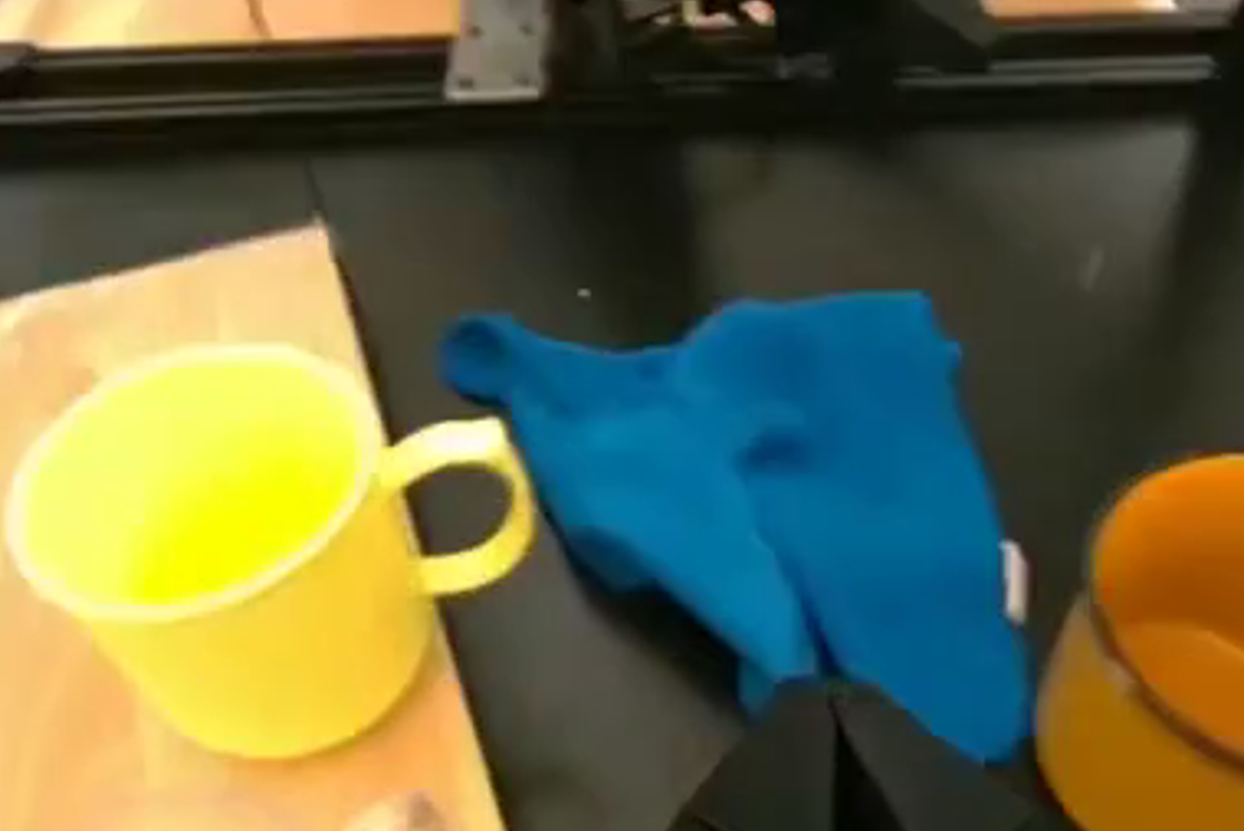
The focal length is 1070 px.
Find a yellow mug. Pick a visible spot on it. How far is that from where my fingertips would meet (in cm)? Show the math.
Where the fingertips would meet: at (829, 734), depth ≈ 11.0 cm
Yellow mug: at (208, 523), depth ≈ 29.5 cm
Ahead = object depth - fingertip depth = 29.5 - 11.0 = 18.5 cm
Right of the fingertips ≈ -15.6 cm
Down from the fingertips ≈ -2.6 cm
Total distance = √(ahead² + right² + down²) = √(18.5² + (-15.6)² + (-2.6)²) = 24.3 cm
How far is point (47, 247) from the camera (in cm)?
53.8
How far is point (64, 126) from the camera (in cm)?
58.8
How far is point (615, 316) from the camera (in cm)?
50.2
